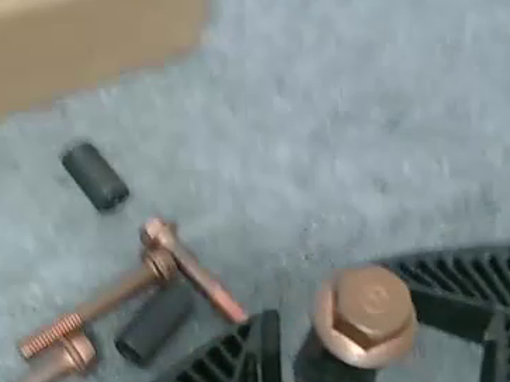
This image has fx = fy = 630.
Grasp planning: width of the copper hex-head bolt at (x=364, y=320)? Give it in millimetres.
21
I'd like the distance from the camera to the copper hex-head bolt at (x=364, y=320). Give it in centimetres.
12.4
